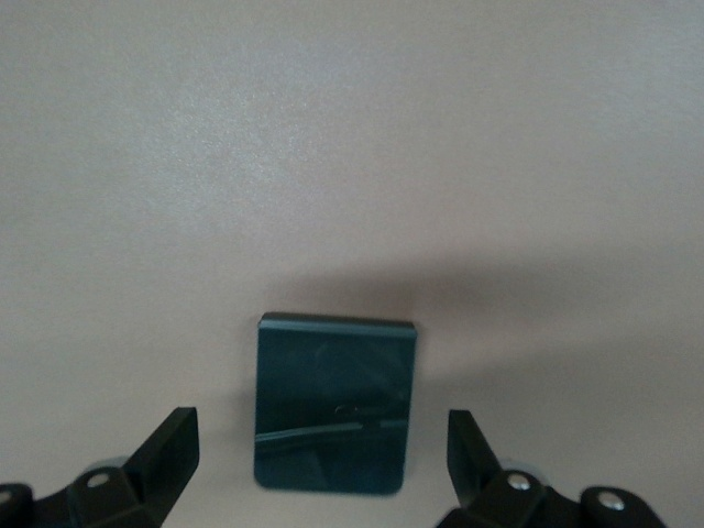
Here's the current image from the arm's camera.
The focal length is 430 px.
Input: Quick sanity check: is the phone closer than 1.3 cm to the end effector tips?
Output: Nope
